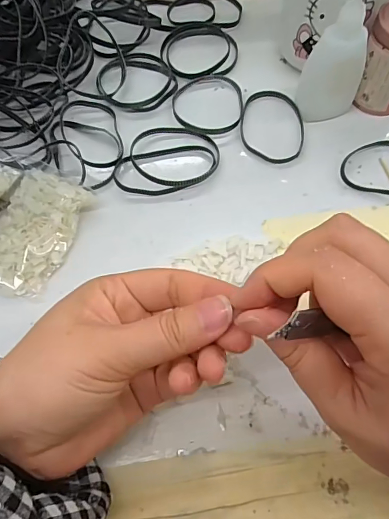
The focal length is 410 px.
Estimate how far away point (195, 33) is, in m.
0.343
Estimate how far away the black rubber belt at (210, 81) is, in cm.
32.1
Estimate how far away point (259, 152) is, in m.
0.311
